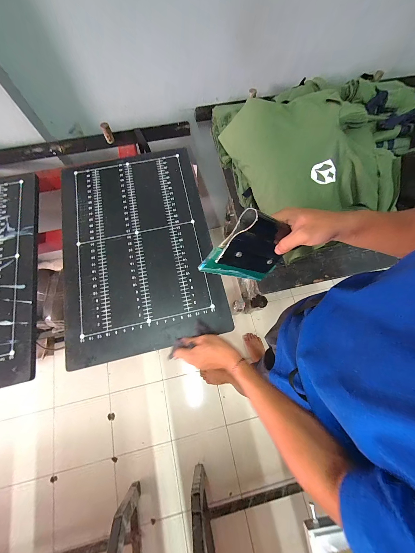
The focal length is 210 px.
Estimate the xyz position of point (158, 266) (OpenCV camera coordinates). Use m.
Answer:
(-0.131, -0.027, 0.573)

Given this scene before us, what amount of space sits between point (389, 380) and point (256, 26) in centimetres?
93.9

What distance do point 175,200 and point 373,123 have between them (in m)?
0.623

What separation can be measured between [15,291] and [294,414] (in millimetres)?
691

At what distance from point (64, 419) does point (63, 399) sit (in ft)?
0.343

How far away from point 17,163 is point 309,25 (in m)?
0.996

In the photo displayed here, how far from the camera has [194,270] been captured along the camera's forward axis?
561mm

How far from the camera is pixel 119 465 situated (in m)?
1.170

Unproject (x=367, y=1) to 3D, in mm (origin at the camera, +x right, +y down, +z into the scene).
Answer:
(439, -754, 564)

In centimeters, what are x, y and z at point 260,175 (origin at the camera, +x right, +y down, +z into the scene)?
(12.3, -23.6, 48.8)

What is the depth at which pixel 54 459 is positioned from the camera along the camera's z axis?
1193 mm

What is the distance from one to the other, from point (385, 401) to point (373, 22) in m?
1.062

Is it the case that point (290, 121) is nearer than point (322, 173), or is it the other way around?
point (322, 173)

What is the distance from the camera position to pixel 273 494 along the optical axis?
105.7cm

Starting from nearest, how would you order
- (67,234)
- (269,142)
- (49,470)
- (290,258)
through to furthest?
(290,258) < (269,142) < (67,234) < (49,470)

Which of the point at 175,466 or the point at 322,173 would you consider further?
the point at 175,466

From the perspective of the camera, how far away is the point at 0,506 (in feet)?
3.702

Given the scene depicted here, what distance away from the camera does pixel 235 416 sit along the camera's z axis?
124.9 cm

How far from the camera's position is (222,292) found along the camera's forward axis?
1.780ft

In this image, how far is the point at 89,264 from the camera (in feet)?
1.882

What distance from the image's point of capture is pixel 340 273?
1.851ft

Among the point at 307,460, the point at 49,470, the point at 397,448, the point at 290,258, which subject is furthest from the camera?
the point at 49,470

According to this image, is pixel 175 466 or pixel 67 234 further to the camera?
pixel 175 466
